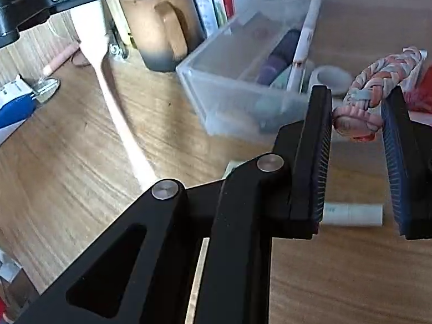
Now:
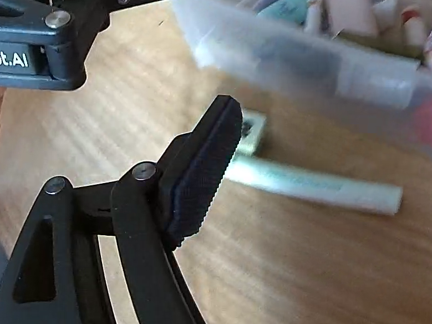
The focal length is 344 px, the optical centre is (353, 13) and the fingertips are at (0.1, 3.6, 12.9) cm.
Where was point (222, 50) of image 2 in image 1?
[228, 119]
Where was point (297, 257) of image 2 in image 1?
[307, 269]
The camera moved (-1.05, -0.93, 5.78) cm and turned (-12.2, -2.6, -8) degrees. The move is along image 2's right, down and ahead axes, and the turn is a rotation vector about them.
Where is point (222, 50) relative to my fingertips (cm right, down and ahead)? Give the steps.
Same point in image 1: (228, 119)
Lens distortion: too large to triangulate
Estimated depth ~ 21.4 cm
Right of the camera ~ -8.6 cm
Down from the camera ~ 2.4 cm
From the fingertips = (right, down, depth) - fingertips = (-8.6, 2.4, 21.4) - (0.1, 3.6, 12.9) = (-8.7, -1.2, 8.5) cm
Would closing now pinch that exact spot? no
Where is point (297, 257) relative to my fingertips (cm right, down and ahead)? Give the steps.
Same point in image 1: (307, 269)
Lens distortion: too large to triangulate
Estimated depth ~ 14.2 cm
Right of the camera ~ -2.9 cm
Down from the camera ~ 12.5 cm
From the fingertips = (right, down, depth) - fingertips = (-2.9, 12.5, 14.2) - (0.1, 3.6, 12.9) = (-3.0, 8.9, 1.3) cm
Would closing now pinch that exact spot? no
